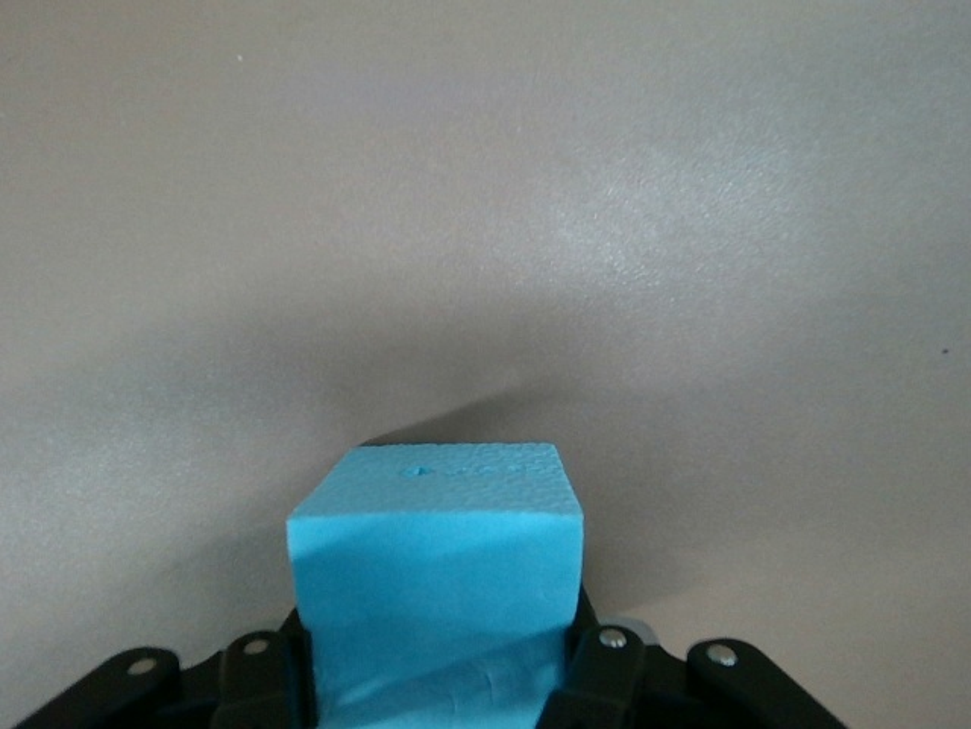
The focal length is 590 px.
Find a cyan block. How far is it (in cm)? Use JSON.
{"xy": [436, 555], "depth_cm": 11.5}
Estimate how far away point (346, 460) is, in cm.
15.7
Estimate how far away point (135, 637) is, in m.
0.187
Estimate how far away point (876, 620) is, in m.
0.178
